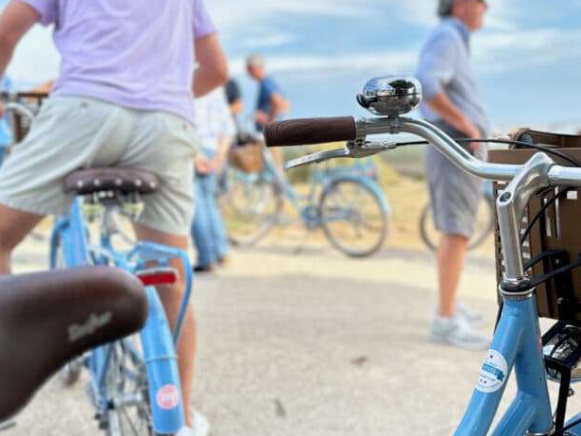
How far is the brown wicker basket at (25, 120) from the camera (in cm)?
328.9
